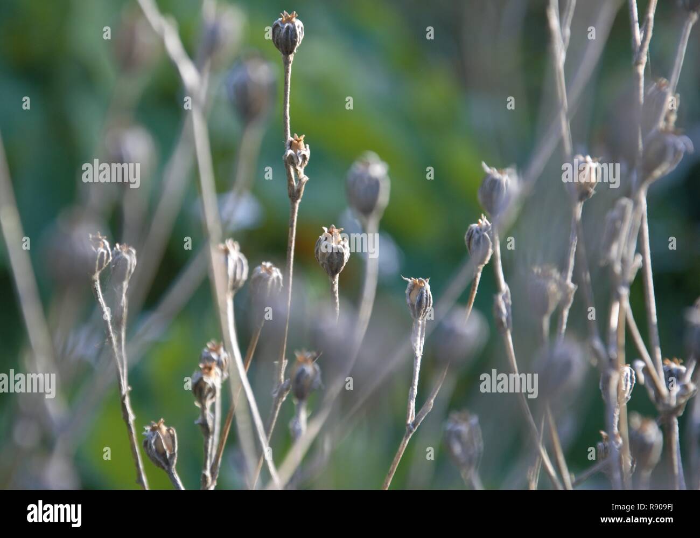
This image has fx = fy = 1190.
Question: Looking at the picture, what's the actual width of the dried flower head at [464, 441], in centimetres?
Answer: 0.8 centimetres.

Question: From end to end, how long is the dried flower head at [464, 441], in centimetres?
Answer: 1.4 centimetres.

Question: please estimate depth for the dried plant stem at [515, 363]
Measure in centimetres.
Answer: 24.1 centimetres.

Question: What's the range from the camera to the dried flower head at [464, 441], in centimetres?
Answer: 25.2 centimetres.

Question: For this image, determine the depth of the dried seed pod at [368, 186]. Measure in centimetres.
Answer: 28.8 centimetres.

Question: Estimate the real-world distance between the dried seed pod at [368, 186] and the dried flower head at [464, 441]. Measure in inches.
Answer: 2.8 inches.

